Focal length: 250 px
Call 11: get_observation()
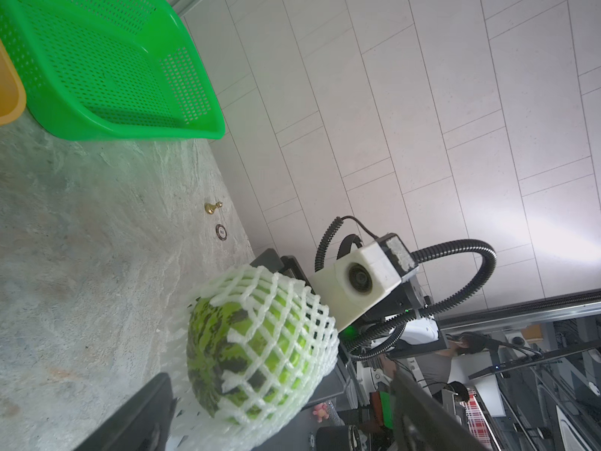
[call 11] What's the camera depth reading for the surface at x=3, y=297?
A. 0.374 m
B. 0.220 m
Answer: B. 0.220 m
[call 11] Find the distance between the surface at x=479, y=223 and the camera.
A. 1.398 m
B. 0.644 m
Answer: B. 0.644 m
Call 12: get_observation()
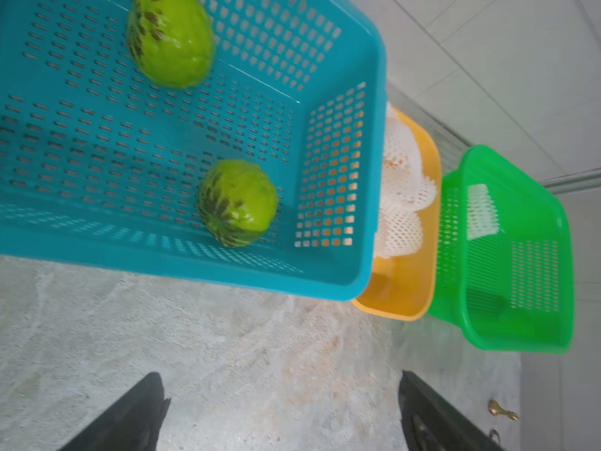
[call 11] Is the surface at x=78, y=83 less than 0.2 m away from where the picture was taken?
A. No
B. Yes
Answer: A. No
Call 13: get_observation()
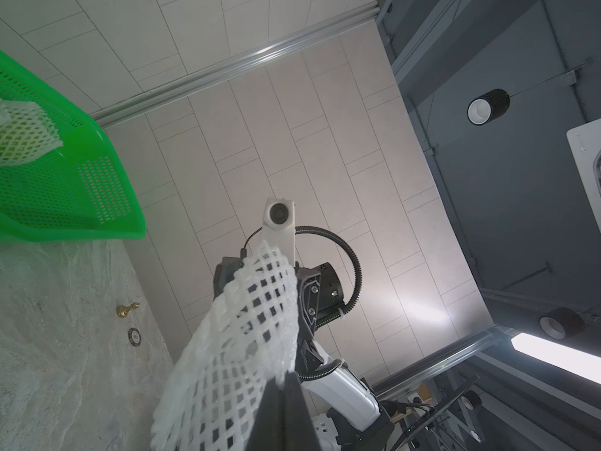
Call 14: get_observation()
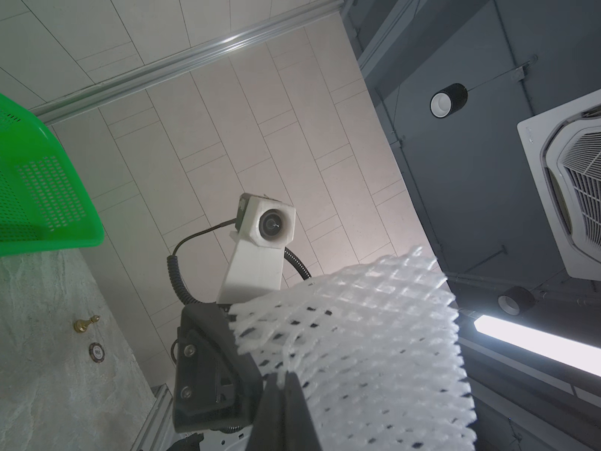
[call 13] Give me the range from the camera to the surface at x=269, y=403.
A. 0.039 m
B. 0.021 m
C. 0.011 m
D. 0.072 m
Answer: D. 0.072 m
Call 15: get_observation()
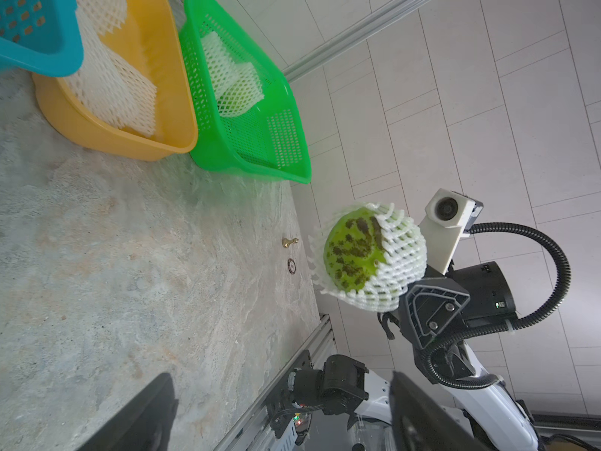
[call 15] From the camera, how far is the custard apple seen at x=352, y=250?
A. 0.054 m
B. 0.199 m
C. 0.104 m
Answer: B. 0.199 m
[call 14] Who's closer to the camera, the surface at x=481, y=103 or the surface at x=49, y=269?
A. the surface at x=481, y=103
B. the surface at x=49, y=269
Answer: B. the surface at x=49, y=269
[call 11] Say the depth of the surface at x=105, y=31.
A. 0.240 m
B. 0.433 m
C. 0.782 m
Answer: B. 0.433 m
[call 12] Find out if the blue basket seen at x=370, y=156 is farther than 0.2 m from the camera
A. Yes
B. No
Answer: A. Yes
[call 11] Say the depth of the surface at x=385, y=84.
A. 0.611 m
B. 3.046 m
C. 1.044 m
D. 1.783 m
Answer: A. 0.611 m
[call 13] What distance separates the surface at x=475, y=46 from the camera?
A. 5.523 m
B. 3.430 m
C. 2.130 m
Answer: C. 2.130 m
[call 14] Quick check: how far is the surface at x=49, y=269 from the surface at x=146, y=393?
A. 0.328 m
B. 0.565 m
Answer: A. 0.328 m
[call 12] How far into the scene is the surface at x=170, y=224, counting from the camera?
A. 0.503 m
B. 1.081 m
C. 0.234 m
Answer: C. 0.234 m
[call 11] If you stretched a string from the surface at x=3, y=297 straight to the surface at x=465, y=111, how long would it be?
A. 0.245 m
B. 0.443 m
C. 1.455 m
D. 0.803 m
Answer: D. 0.803 m
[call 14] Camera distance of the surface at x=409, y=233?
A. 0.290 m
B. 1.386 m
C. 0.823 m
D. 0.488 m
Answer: C. 0.823 m
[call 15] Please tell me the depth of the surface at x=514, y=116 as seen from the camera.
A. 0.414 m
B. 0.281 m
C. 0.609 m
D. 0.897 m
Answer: C. 0.609 m
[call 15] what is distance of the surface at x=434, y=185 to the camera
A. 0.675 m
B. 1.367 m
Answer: A. 0.675 m
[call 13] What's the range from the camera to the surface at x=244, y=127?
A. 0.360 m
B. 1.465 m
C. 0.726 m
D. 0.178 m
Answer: C. 0.726 m
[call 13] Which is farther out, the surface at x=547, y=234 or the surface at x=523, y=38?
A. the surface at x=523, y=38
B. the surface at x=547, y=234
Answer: B. the surface at x=547, y=234
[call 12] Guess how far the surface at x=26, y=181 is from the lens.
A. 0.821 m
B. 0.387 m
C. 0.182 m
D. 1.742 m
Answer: C. 0.182 m
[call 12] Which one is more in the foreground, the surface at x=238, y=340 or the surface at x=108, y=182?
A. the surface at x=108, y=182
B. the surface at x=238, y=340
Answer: A. the surface at x=108, y=182
